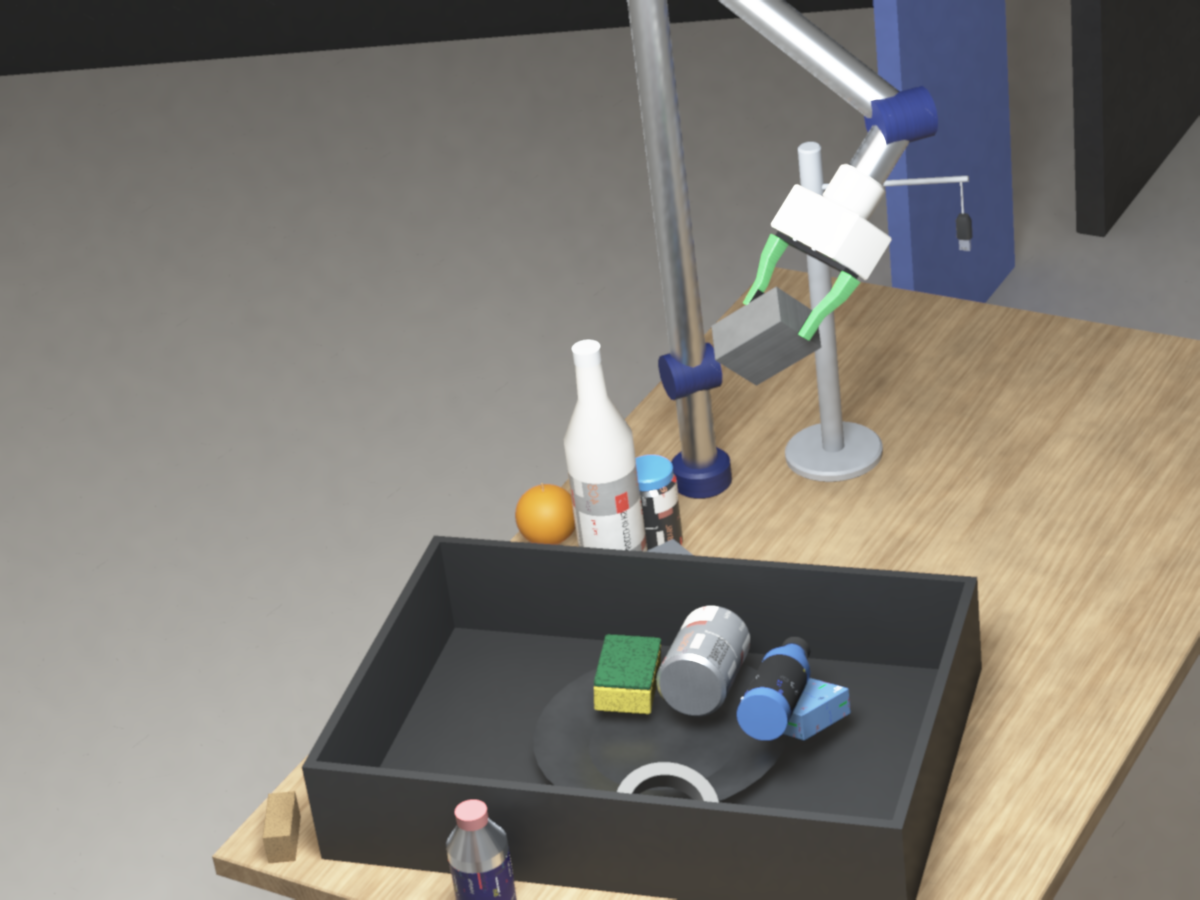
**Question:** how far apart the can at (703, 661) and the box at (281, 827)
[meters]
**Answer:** 0.5 m

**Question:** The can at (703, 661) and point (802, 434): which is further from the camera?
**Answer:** point (802, 434)

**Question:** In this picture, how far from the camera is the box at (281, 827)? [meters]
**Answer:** 2.8 m

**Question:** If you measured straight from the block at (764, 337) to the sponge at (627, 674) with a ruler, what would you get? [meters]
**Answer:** 0.4 m

